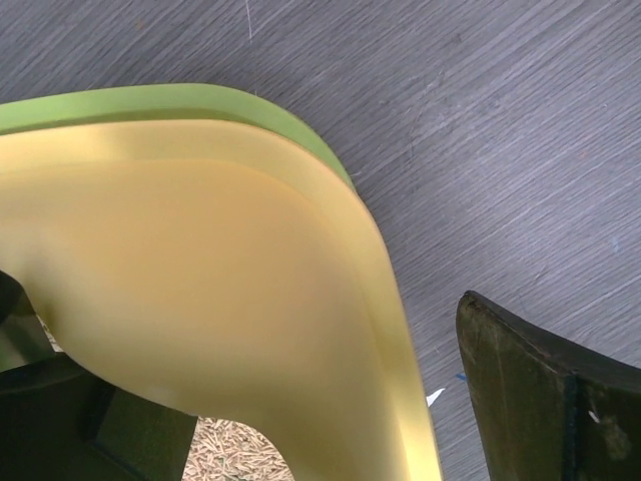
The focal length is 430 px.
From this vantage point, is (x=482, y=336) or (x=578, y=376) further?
(x=482, y=336)

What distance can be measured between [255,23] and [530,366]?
0.196 meters

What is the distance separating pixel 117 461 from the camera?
0.280ft

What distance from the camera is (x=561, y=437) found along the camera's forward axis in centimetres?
7.5

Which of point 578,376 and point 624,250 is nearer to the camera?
point 578,376

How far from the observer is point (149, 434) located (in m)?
0.099

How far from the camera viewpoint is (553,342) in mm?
93

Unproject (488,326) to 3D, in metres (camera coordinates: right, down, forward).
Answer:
(0.046, 0.023, 0.115)

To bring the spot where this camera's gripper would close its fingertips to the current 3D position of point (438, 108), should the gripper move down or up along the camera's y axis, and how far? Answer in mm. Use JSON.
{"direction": "up", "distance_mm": 86}

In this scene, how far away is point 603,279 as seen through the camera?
0.759ft

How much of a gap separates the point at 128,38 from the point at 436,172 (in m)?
0.167

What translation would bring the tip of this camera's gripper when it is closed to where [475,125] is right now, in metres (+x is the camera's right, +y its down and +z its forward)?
(0.073, -0.078, 0.068)

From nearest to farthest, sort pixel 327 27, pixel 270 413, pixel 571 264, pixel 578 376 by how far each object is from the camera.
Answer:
pixel 578 376 → pixel 270 413 → pixel 327 27 → pixel 571 264

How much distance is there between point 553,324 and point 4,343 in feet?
0.818

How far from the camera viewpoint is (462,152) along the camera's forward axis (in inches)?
8.67

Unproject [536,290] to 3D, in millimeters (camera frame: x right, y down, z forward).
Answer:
(121, 28, 236)

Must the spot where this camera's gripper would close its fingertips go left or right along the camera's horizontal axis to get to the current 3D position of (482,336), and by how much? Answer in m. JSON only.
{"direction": "right", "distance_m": 0.040}

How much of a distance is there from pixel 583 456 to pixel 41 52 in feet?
0.891

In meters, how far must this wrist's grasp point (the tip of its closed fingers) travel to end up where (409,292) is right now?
0.103

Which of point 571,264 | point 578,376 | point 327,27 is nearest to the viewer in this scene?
point 578,376

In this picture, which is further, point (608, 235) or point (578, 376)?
point (608, 235)

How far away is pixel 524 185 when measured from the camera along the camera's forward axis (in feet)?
0.729

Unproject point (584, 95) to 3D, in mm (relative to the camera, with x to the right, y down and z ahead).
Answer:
(132, -73, 209)

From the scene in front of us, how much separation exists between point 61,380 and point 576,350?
10.2cm

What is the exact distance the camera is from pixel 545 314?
0.239m

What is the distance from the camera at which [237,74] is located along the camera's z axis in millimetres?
219
